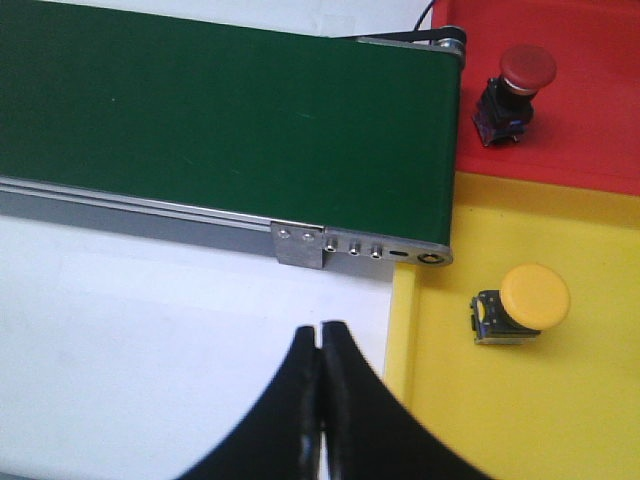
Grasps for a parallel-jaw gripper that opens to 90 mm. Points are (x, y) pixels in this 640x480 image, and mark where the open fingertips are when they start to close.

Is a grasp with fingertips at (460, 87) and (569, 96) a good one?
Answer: Yes

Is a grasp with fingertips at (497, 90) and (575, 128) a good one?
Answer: No

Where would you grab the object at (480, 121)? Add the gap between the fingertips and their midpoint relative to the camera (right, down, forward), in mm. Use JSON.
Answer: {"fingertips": [[475, 76], [553, 109]], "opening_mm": 61, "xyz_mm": [146, -100, 367]}

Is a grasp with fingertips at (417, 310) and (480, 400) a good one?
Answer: No

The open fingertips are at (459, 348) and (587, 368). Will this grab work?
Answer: No

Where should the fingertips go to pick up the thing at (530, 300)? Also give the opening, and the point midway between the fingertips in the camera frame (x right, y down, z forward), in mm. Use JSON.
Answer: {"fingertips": [[484, 267], [552, 349]], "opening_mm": 60, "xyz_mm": [122, 48, 302]}

